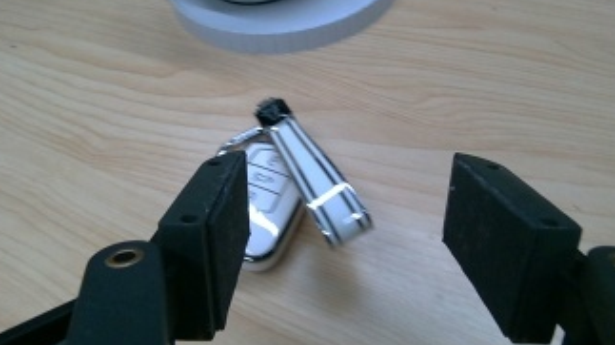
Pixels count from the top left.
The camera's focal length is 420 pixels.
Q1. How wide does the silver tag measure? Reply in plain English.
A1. The silver tag is roughly 15 mm across.

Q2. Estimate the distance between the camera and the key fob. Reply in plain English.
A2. As far as I can tell, the key fob is 177 mm from the camera.

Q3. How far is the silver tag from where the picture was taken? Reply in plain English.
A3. The z-distance from the camera to the silver tag is 151 mm.

